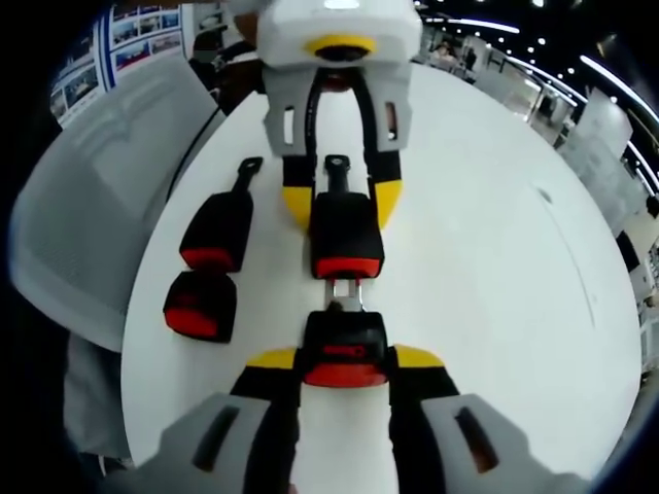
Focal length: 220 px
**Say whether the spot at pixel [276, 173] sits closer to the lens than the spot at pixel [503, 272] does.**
no

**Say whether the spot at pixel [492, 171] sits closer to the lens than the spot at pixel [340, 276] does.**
no

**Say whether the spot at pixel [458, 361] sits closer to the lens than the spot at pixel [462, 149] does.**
yes

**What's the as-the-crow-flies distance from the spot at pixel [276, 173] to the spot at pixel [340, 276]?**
around 149 mm

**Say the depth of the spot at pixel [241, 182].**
around 208 mm

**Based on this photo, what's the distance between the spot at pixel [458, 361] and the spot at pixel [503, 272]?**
around 106 mm

